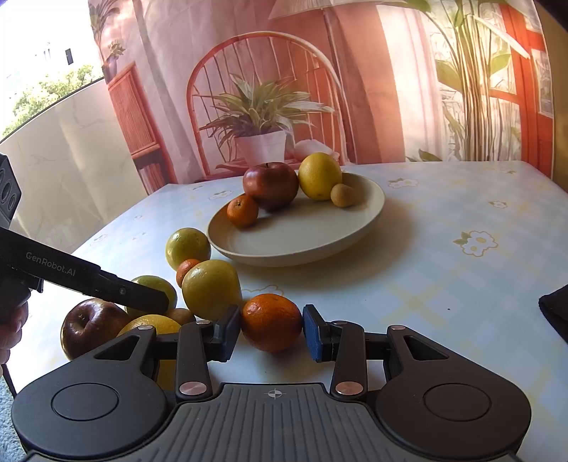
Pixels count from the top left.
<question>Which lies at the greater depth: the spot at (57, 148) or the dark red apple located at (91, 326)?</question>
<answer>the spot at (57, 148)</answer>
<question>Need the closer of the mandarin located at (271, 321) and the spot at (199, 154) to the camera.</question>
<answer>the mandarin located at (271, 321)</answer>
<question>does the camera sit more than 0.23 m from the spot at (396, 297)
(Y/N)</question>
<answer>N</answer>
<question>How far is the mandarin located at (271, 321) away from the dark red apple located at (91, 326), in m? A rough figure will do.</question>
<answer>0.12 m</answer>
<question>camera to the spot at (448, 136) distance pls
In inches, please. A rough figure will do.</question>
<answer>17 in</answer>
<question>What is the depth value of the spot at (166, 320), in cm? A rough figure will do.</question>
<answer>13 cm</answer>
